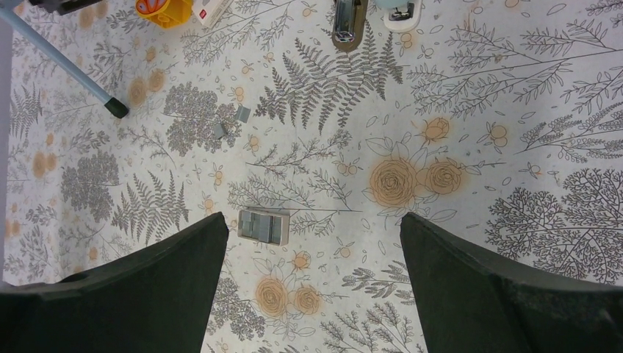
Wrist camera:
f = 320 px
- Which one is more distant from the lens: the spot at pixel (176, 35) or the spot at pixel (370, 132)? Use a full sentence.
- When the spot at pixel (176, 35) and the spot at pixel (370, 132) are compared by camera distance, the farther is the spot at pixel (176, 35).
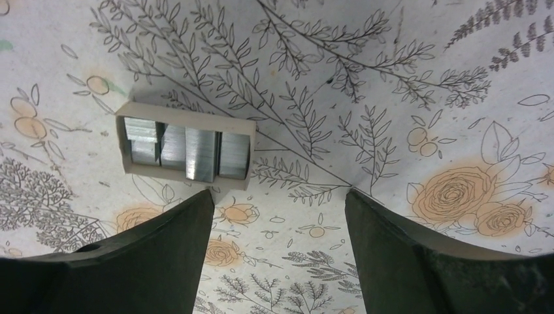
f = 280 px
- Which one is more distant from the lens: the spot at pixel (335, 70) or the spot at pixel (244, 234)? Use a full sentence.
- When the spot at pixel (335, 70) and the spot at pixel (244, 234) are compared by camera distance, the farther is the spot at pixel (244, 234).
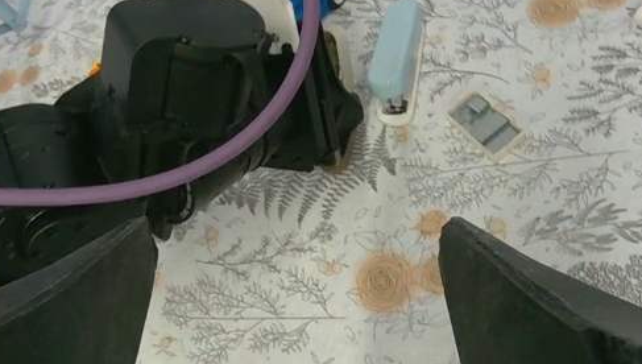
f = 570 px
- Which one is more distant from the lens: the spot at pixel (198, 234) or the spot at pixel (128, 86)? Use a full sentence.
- When the spot at pixel (198, 234) and the spot at pixel (128, 86) are compared by camera distance, the farther is the spot at pixel (198, 234).
